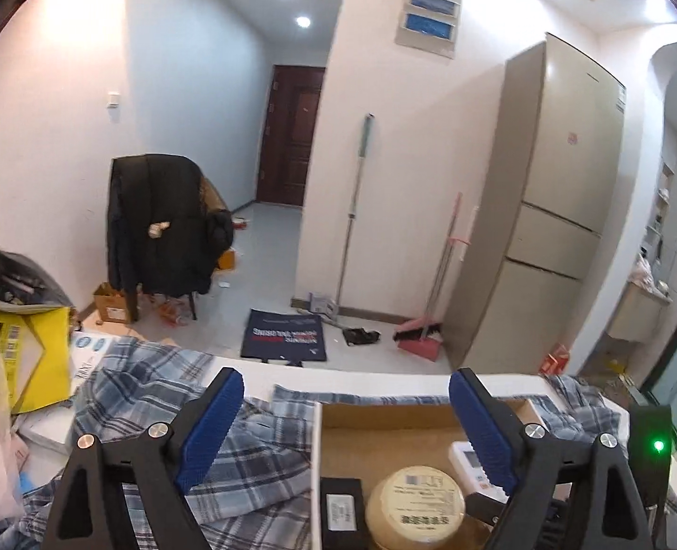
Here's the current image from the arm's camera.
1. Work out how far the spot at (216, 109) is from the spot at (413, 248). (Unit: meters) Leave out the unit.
2.38
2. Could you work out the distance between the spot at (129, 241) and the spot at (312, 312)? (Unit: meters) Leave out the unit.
1.10
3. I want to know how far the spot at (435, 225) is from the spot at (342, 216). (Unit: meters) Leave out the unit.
0.50
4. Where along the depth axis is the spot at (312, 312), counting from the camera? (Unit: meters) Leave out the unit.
1.72
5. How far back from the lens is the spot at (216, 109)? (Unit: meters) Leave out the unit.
2.36
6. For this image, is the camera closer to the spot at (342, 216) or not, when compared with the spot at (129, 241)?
nope
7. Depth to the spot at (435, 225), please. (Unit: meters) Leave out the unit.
1.49
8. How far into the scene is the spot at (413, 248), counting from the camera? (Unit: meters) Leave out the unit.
1.55
